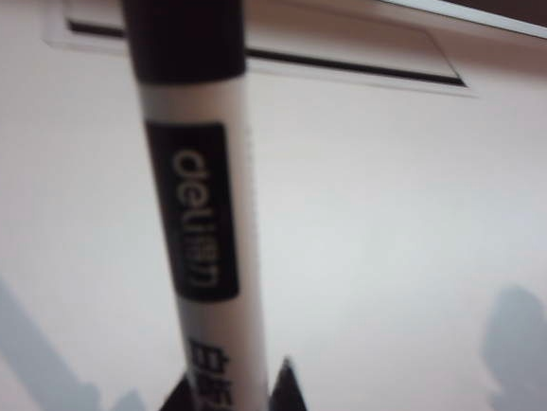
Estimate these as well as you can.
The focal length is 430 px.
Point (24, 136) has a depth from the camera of 235mm.
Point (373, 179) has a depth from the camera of 310mm.
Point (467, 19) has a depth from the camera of 560mm.
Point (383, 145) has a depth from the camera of 338mm.
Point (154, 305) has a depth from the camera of 204mm.
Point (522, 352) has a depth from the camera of 258mm.
